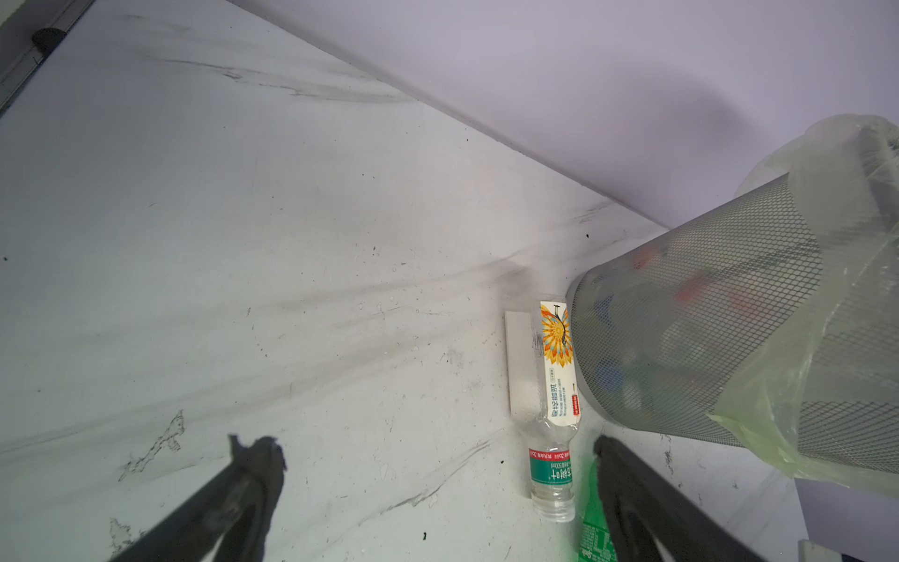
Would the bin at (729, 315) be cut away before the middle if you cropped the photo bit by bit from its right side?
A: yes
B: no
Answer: A
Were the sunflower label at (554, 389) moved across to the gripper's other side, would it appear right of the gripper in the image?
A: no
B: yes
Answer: A
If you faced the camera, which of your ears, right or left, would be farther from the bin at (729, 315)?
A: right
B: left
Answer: A
